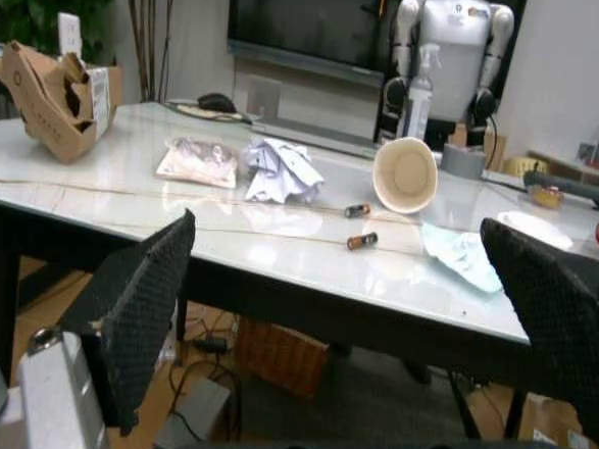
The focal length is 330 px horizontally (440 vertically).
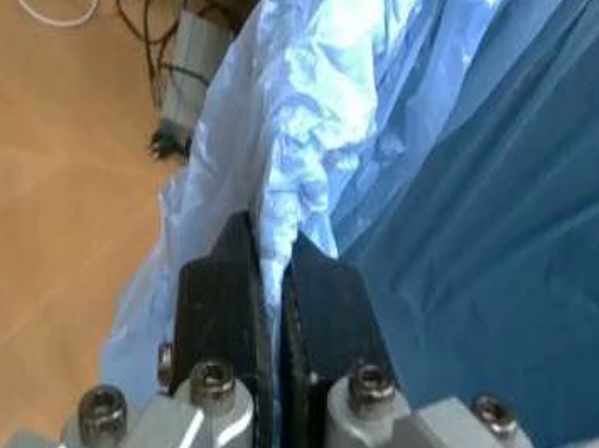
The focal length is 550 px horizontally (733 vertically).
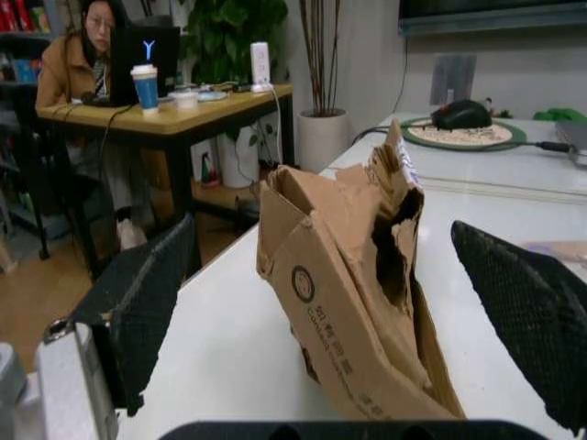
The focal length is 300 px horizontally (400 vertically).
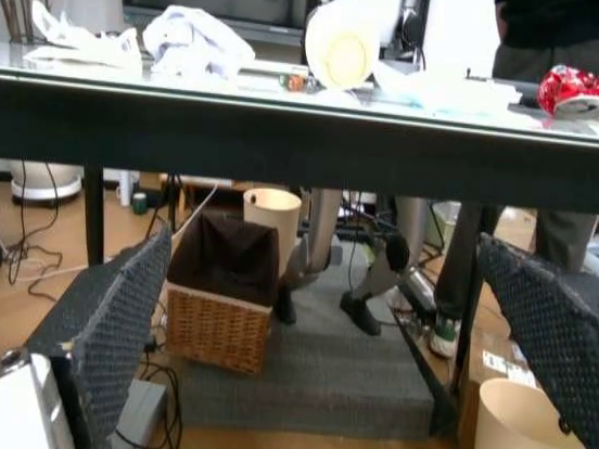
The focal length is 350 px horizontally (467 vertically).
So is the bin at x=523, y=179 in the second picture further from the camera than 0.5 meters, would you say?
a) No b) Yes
a) No

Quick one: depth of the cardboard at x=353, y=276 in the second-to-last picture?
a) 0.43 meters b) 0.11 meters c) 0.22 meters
b) 0.11 meters

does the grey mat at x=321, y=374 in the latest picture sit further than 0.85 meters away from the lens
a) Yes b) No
a) Yes

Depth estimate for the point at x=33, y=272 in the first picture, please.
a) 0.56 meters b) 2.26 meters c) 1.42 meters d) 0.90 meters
c) 1.42 meters

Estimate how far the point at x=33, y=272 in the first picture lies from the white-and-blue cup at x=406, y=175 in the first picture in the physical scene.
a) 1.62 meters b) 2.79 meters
a) 1.62 meters

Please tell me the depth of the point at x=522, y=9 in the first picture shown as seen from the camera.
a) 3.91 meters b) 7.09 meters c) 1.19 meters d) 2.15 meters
d) 2.15 meters

